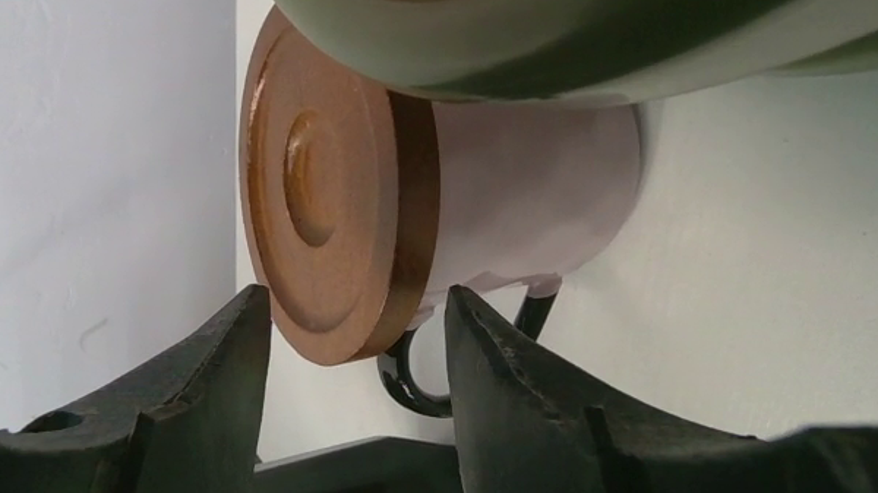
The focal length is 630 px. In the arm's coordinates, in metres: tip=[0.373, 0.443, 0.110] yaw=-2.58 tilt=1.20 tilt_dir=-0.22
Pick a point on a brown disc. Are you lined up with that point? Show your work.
Brown disc: at (335, 135)
Where the gripper would land if lowered straight down: (379, 292)
Error right in the picture ≈ -0.023 m
Error up in the picture ≈ 0.037 m
Picture right, in the arm's axes = (cos(yaw), sin(yaw)) = (cos(-2.58), sin(-2.58)) = (-0.846, -0.533)
Picture up, in the arm's axes = (-sin(yaw), cos(yaw)) = (0.533, -0.846)
Move = error right × picture right + error up × picture up = -0.023 × (-0.846, -0.533) + 0.037 × (0.533, -0.846) = (0.039, -0.019) m
Goal = tip + move = (0.373, 0.443) + (0.039, -0.019) = (0.412, 0.424) m
Length of the move = √(0.039² + (-0.019)²) = 0.043 m
Lined up (within 0.02 m)? 0.043 ≥ 0.02, so no
